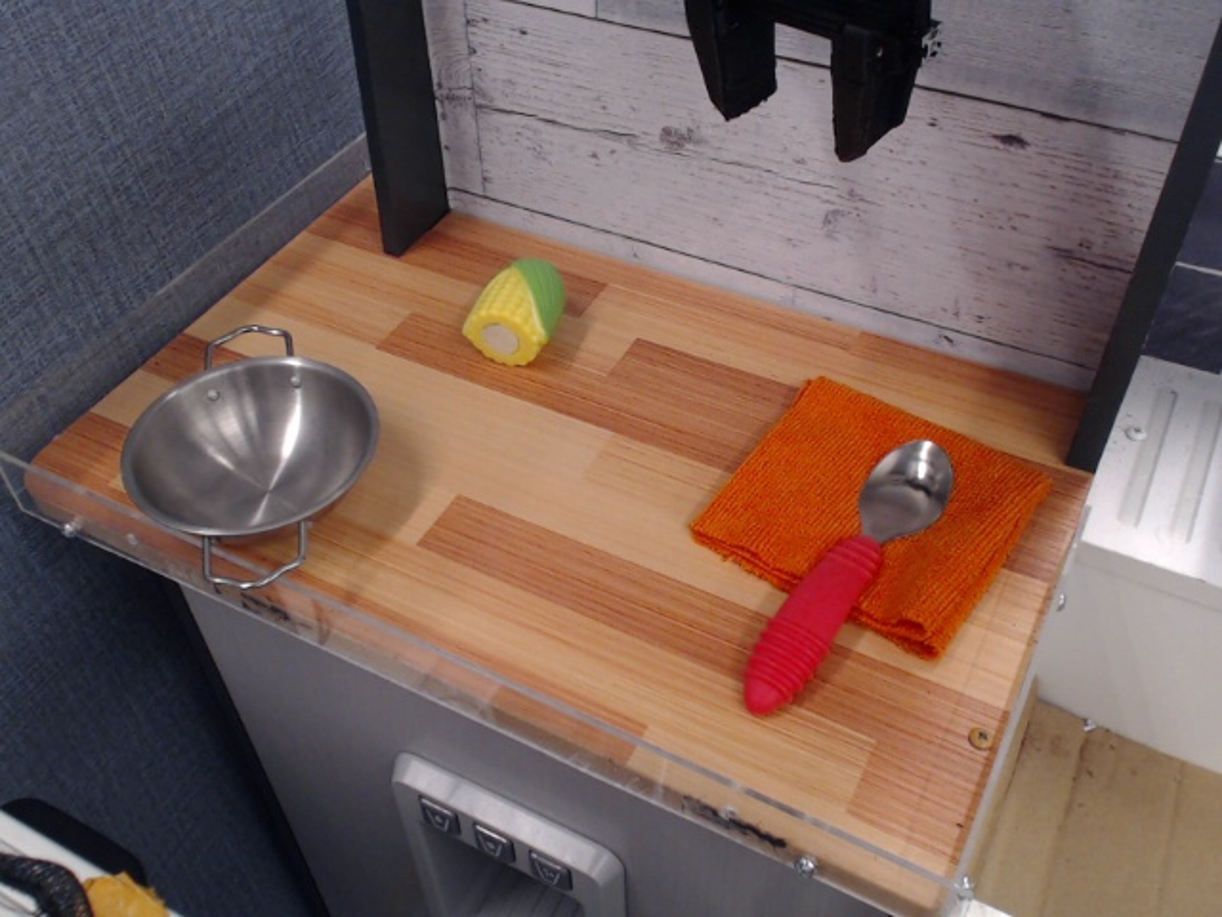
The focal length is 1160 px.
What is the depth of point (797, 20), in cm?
37.7
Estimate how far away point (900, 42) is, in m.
0.353
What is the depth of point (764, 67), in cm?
42.3
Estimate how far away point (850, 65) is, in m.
0.360
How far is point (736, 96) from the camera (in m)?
0.418
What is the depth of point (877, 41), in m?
0.352
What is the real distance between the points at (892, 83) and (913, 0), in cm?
4.3
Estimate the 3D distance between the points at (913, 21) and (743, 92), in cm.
8.4
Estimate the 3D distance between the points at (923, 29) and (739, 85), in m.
0.083
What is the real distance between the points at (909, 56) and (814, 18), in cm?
3.6
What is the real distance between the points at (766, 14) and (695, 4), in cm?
2.5
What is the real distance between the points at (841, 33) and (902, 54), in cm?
2.0
